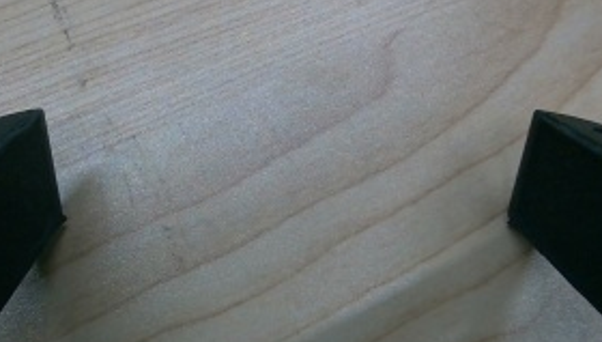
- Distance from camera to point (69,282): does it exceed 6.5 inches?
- No.
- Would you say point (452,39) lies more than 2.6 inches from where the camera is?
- Yes.
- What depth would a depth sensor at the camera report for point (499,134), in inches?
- Around 4.3 inches.
